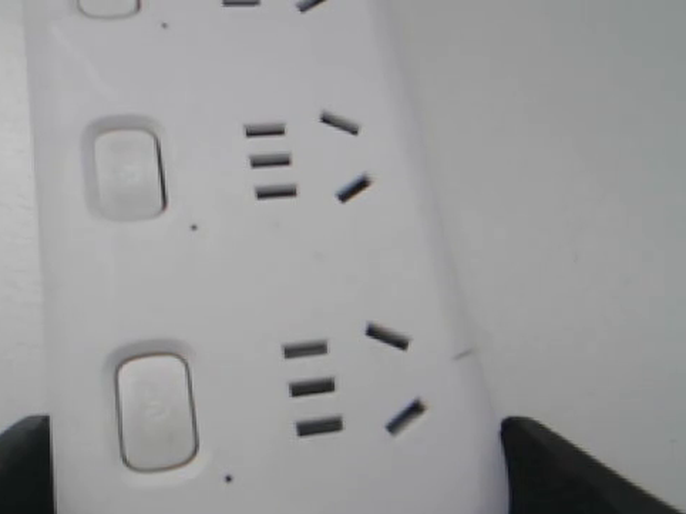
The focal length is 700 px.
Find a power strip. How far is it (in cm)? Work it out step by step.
Location: (275, 442)
Endpoints: (48, 322), (455, 295)
Size in the image = √((455 - 48)² + (322 - 295)²) = 408 px
Actual size ≈ 6.2 cm
Distance from the camera = focal length · actual size / size in the image = 700 · 6.2 / 408 = 10.6 cm
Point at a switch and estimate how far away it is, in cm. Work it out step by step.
Location: (152, 383)
Endpoints: (150, 355), (162, 469)
Size in the image = √((162 - 150)² + (469 - 355)²) = 115 px
Actual size ≈ 1.6 cm
Distance from the camera = focal length · actual size / size in the image = 700 · 1.6 / 115 = 9.7 cm
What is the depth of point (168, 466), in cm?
9.5
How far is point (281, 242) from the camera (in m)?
0.108
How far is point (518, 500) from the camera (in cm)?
10.9
